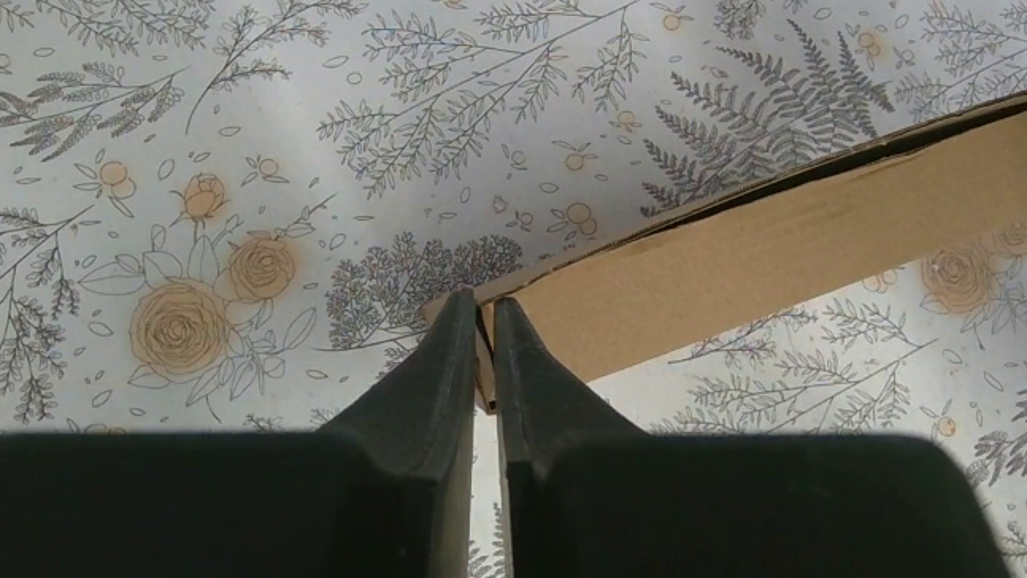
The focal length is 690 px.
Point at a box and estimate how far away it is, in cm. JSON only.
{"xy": [775, 243], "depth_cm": 18.2}
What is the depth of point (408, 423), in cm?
8.0
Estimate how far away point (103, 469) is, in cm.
3.2
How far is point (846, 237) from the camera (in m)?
0.186
